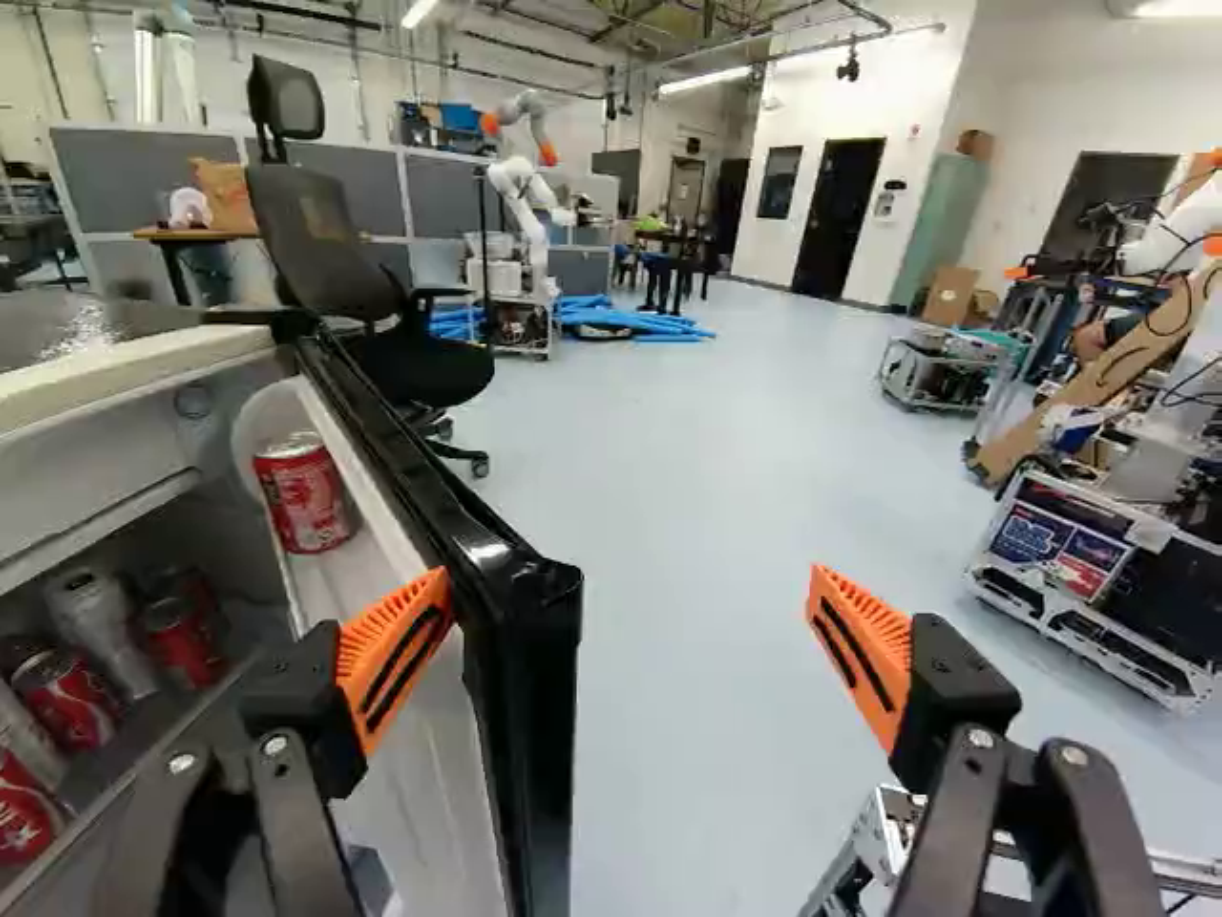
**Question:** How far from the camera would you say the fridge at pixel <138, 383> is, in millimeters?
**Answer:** Around 335 millimeters

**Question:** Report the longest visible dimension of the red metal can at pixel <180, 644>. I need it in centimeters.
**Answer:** Around 10.9 centimeters

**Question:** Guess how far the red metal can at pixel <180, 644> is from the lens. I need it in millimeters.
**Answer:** Around 491 millimeters

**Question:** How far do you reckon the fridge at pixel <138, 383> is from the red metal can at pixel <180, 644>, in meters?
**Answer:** Around 0.323 meters

